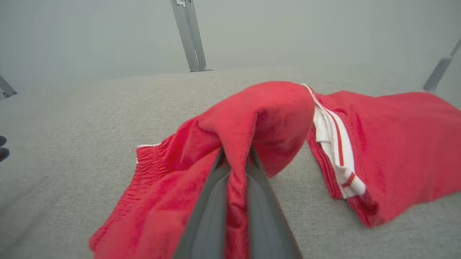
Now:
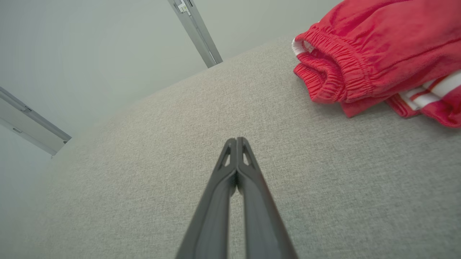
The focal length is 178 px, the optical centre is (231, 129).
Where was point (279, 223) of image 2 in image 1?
on the gripper
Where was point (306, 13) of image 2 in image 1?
[294, 49]
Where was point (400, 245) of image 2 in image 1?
out of view
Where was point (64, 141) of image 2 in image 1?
[4, 94]
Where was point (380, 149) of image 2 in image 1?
[304, 223]
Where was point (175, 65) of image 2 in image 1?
[155, 52]
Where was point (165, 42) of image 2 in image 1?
[151, 26]
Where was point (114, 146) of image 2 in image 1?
[53, 129]
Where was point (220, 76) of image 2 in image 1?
[192, 89]
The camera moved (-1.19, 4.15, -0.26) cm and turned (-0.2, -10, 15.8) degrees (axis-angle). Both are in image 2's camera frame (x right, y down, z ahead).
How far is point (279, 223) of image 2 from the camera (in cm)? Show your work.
Match in image 1: it moves with the camera, so can't triangulate
Estimated depth ≈ 5.6 cm
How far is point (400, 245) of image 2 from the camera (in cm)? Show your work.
Match in image 1: out of view, so can't triangulate
Estimated depth ≈ 10.4 cm
